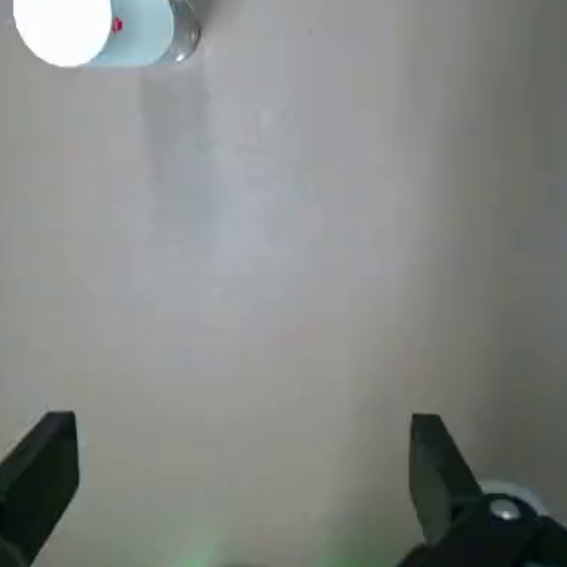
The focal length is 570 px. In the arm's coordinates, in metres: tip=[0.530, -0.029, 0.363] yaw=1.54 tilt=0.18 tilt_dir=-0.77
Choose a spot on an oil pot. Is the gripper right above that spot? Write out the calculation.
Oil pot: at (92, 11)
Where the gripper would land: (325, 187)
Error right in the picture ≈ -0.120 m
Error up in the picture ≈ 0.130 m
Picture right, in the arm's axes = (cos(yaw), sin(yaw)) = (cos(1.54), sin(1.54)) = (0.031, 1.000)
Picture up, in the arm's axes = (-sin(yaw), cos(yaw)) = (-1.000, 0.031)
Move = error right × picture right + error up × picture up = -0.120 × (0.031, 1.000) + 0.130 × (-1.000, 0.031) = (-0.134, -0.116) m
Target = tip + move = (0.530, -0.029) + (-0.134, -0.116) = (0.396, -0.145) m
Length of the move = √((-0.134)² + (-0.116)²) = 0.177 m
Lined up (within 0.02 m)? 0.177 ≥ 0.02, so no
